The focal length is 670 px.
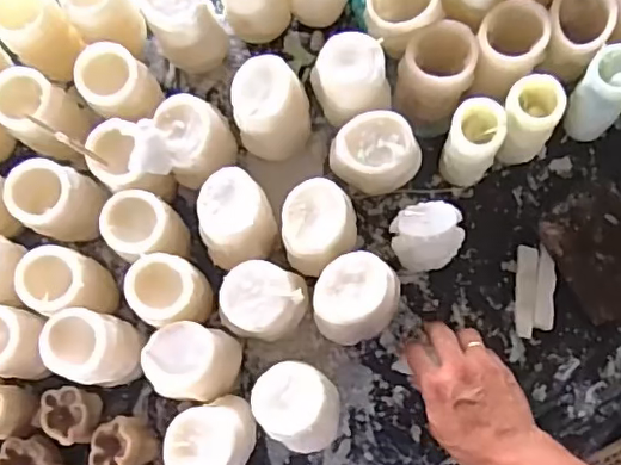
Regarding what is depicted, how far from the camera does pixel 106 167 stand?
0.62m

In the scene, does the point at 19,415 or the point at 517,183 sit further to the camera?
the point at 517,183

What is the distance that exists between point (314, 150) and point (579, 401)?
365 mm

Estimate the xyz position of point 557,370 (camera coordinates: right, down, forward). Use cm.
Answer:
(24.0, 13.5, 64.0)

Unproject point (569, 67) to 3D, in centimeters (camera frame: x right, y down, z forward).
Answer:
(24.7, -15.6, 64.5)

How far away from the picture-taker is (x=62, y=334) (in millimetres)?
582

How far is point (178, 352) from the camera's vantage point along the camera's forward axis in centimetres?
57.9

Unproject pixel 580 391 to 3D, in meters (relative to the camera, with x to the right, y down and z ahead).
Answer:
(0.262, 0.155, 0.636)

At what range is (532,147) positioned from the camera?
0.63m

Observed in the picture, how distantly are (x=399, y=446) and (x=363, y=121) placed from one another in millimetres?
311

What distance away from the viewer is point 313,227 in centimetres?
59.6

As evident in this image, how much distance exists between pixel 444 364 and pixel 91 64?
41.7 cm

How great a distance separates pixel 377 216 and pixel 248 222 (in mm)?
159

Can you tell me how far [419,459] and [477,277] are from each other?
0.19m

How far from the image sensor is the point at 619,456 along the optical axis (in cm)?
87.9

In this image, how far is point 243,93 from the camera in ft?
2.04

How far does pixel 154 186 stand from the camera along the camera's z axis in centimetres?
64.6

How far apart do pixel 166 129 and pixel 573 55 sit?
1.267 feet

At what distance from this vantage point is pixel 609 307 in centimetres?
64.5

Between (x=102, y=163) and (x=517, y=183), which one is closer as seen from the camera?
(x=102, y=163)
